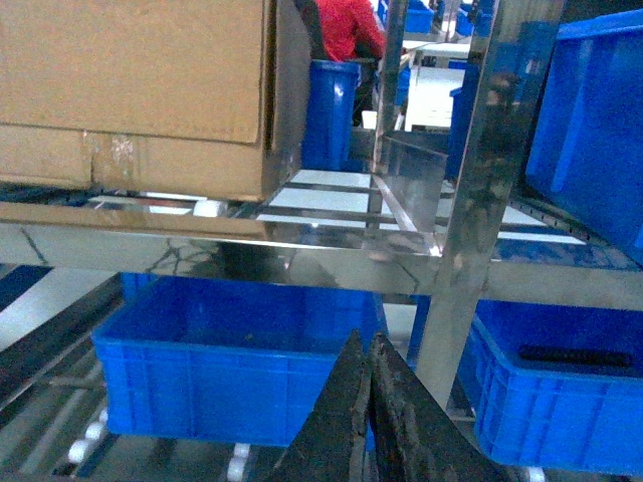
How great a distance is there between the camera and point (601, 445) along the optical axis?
62.5cm

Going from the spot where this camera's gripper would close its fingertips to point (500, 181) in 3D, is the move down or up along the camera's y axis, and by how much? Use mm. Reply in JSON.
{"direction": "up", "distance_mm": 71}

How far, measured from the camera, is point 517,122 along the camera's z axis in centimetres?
26.7

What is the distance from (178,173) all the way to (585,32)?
402 mm

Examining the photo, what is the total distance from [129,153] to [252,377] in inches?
13.37

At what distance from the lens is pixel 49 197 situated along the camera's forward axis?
0.413m

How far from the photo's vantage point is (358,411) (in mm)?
71

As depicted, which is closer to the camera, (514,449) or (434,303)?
(434,303)

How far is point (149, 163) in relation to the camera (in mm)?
353

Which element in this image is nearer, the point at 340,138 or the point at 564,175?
the point at 564,175

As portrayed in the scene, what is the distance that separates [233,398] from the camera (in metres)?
0.568

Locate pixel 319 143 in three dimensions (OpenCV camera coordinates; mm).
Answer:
(-15, -190, 719)

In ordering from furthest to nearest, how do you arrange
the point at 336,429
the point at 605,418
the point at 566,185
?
the point at 605,418, the point at 566,185, the point at 336,429

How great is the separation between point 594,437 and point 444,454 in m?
0.728

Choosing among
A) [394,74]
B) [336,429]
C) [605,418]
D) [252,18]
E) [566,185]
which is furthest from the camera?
[394,74]

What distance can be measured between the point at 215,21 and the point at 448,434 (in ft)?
1.112

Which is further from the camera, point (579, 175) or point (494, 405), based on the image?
point (494, 405)

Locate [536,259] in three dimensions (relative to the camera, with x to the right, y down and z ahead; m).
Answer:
(0.165, 0.008, 0.320)

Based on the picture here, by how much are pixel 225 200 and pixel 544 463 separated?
0.636 metres

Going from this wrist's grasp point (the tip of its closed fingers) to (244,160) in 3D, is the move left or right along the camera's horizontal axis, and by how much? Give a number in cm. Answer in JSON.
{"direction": "left", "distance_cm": 8.2}

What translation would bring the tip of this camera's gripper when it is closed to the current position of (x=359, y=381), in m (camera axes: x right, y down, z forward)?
(-0.003, 0.003, -0.023)

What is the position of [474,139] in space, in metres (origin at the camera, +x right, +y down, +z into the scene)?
(0.099, -0.075, 0.273)

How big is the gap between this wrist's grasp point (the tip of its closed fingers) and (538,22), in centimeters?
24.9

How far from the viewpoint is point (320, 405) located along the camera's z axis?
71mm

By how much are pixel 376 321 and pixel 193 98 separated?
44.7 centimetres

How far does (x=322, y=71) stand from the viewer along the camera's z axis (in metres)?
0.662

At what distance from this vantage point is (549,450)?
618mm
